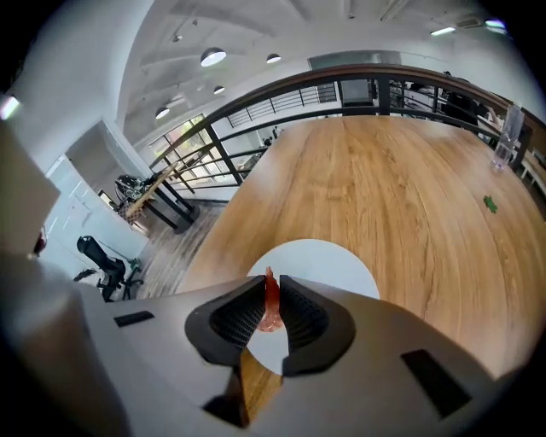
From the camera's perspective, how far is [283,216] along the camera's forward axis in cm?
21.5

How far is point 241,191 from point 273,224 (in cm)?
15.2

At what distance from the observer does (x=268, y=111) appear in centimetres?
470.3

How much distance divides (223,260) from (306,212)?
159mm

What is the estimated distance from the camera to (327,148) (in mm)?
304

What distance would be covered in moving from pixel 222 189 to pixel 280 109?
5.039 m

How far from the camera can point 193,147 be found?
5.064m

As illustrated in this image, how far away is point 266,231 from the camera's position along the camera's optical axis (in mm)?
207

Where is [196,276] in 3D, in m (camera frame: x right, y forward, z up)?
(-0.137, 0.196, -0.107)

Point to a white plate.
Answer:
(337, 263)

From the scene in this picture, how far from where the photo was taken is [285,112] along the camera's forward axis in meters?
4.503

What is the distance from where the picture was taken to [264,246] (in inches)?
7.51

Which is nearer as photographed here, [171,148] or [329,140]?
[329,140]

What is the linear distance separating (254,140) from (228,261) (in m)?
7.888

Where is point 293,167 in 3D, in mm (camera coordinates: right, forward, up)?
(46, 300, 116)

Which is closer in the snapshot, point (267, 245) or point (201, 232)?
point (267, 245)

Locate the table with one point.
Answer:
(402, 188)

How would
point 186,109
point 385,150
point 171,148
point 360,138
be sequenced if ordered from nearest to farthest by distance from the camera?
1. point 385,150
2. point 360,138
3. point 171,148
4. point 186,109

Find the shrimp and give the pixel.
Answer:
[271,309]

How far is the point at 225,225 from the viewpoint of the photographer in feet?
0.830
